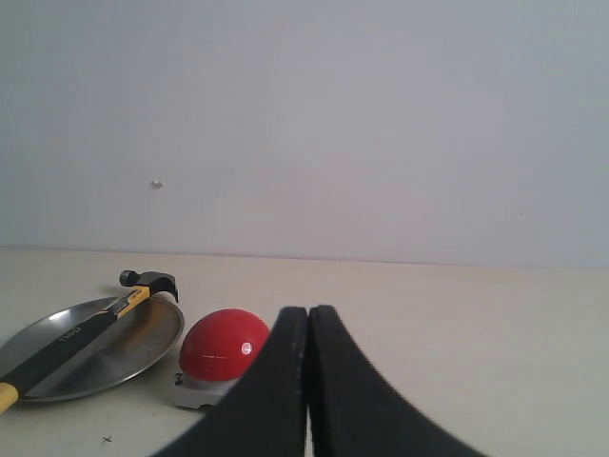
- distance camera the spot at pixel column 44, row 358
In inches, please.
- 18.1 in
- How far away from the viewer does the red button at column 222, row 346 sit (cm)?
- 42.4 cm
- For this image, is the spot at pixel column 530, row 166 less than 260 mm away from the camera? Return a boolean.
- false
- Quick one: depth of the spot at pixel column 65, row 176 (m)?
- 0.803 m
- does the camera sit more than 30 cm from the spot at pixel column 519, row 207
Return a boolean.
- true
